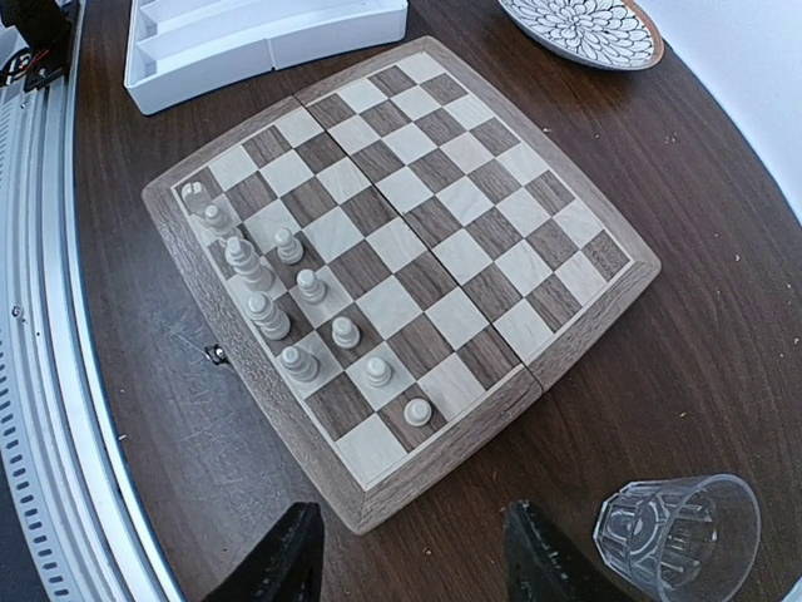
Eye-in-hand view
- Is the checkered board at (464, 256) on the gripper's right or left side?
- It's right for the checkered board at (464, 256).
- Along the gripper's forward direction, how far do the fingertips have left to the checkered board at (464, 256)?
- Roughly 19.7 centimeters.
